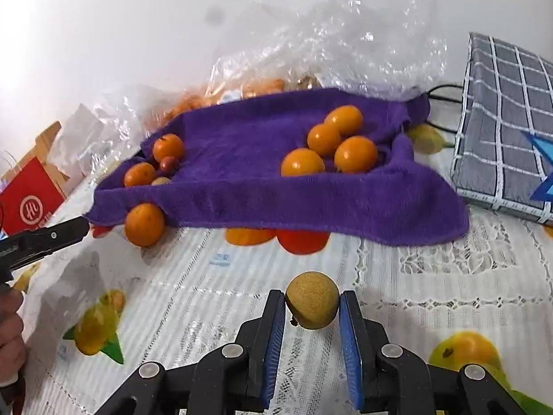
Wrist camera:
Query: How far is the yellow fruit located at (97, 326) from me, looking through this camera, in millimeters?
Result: 157
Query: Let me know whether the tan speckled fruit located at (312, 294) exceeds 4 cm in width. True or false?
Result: False
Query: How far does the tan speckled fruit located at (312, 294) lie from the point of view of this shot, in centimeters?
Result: 11.1
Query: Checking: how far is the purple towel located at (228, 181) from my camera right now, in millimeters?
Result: 191
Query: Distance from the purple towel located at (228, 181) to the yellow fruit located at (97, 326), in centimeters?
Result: 15.9
